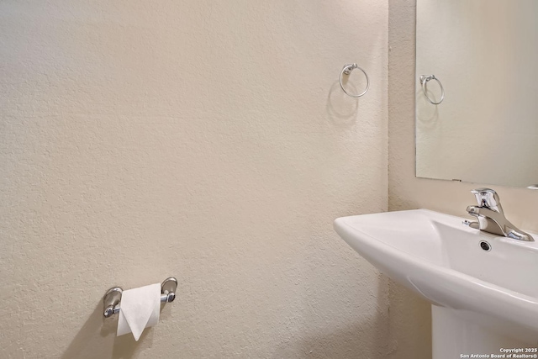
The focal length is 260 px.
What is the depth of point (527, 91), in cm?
73.3
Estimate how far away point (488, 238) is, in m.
0.685
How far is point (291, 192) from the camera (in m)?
0.950
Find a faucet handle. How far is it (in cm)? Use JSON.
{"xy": [487, 199], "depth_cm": 68.4}
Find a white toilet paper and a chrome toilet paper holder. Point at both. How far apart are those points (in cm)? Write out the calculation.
White toilet paper: at (139, 309), depth ≈ 70.9 cm
Chrome toilet paper holder: at (118, 291), depth ≈ 74.9 cm
Gap in the image plane ≈ 8.6 cm
Depth gap = 74.9 − 70.9 = 4.0 cm
Distance = √(gap in the image plane² + depth gap²) = √(8.6² + 4.0²) = 9.5 cm
